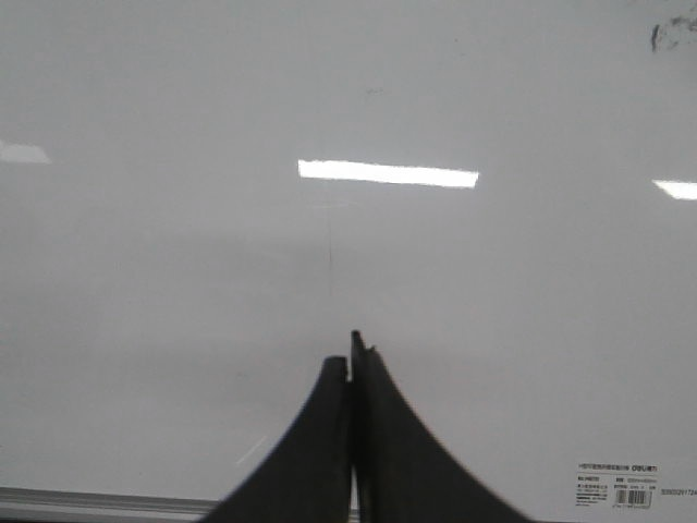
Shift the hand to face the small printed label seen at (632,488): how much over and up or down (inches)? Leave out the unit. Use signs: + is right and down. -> [6.6, 7.0]
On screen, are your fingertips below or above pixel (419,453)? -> above
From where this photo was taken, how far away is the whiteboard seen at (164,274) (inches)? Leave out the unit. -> 12.2
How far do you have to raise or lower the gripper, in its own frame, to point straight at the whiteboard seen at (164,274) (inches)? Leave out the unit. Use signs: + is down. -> 2.0
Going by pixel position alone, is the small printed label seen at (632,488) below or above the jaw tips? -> below
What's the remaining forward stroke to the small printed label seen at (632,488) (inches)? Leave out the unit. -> 6.2
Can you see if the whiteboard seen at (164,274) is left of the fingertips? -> yes
